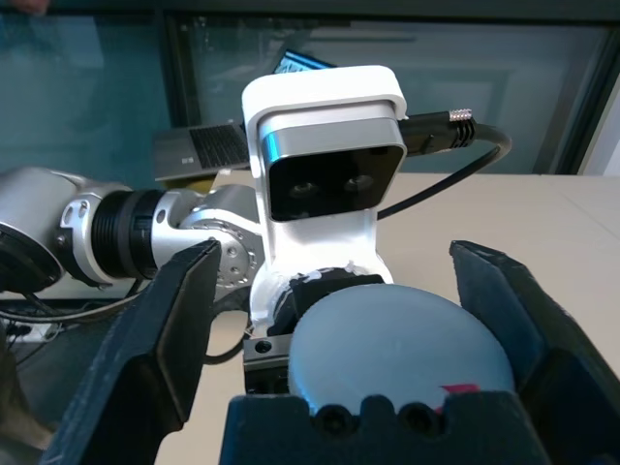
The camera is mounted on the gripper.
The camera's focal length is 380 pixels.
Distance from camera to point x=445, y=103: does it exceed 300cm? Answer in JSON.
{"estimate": false}

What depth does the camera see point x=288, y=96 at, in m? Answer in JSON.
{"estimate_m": 0.123}

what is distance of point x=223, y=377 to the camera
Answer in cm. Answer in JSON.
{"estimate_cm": 33.4}

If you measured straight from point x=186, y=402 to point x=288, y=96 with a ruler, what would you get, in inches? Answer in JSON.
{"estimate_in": 3.6}

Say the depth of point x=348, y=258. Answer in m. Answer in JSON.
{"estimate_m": 0.176}

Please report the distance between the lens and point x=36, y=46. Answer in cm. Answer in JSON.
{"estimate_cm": 103.3}

